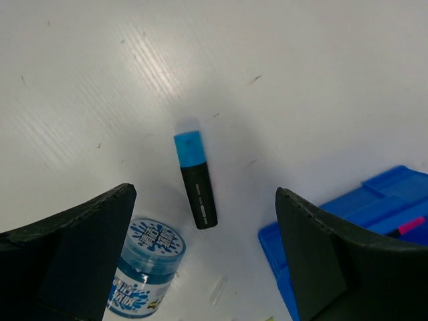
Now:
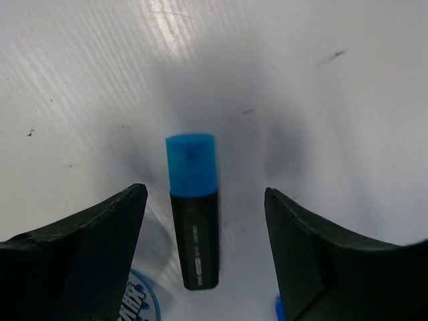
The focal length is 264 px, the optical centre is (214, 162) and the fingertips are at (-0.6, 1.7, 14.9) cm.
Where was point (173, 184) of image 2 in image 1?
[181, 161]
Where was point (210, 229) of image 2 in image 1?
[205, 183]
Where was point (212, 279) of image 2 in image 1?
[213, 220]
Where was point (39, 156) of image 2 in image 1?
[104, 158]
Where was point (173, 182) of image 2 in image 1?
[180, 160]
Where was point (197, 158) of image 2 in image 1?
[191, 144]
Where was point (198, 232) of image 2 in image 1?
[199, 187]
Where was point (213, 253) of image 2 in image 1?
[210, 201]
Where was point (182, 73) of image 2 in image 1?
[178, 101]
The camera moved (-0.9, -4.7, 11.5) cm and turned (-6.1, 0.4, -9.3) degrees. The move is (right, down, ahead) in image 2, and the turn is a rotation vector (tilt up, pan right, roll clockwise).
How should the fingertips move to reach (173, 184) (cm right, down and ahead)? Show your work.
Same point in image 1: (181, 161)
Lens distortion: small
Corrected for the turn = (181, 161) rotated by (6.1, -0.4, 9.3) degrees = (182, 127)
Shift in y = 127 - 184 = -57 px
Pixels from centre = 127 - 162 = -35 px
Depth = (focal length · move down - pixels from centre · move ahead) / shift = (264 · (-4.7) - (-35) · 11.5) / (-57) = (-1240.8 - (-402.5)) / (-57) = -838.3 / (-57) = 14.7 cm
Right of the camera = (x - centre x) · depth / focal length = (173 - 214) · 14.7 / 264 = -2.3 cm
Down from the camera = (y - centre y) · depth / focal length = (184 - 162) · 14.7 / 264 = 1.2 cm
Offset = (right, down, depth) - fingertips = (-2.3, 1.2, 14.7) - (-0.6, 1.7, 14.9) = (-1.7, -0.5, -0.2) cm
Between the fingers? yes
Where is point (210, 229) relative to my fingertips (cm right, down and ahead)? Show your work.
Same point in image 1: (205, 183)
Lens distortion: small
Corrected for the turn = (205, 183) rotated by (6.1, -0.4, 9.3) degrees = (202, 153)
Shift in y = 153 - 229 = -76 px
Pixels from centre = 153 - 162 = -9 px
Depth = (focal length · move down - pixels from centre · move ahead) / shift = (264 · (-4.7) - (-9) · 11.5) / (-76) = (-1240.8 - (-103.5)) / (-76) = -1137.3 / (-76) = 15.0 cm
Right of the camera = (x - centre x) · depth / focal length = (210 - 214) · 15.0 / 264 = -0.2 cm
Down from the camera = (y - centre y) · depth / focal length = (229 - 162) · 15.0 / 264 = 3.8 cm
Offset = (right, down, depth) - fingertips = (-0.2, 3.8, 15.0) - (-0.6, 1.7, 14.9) = (0.4, 2.1, 0.1) cm
Between the fingers? maybe
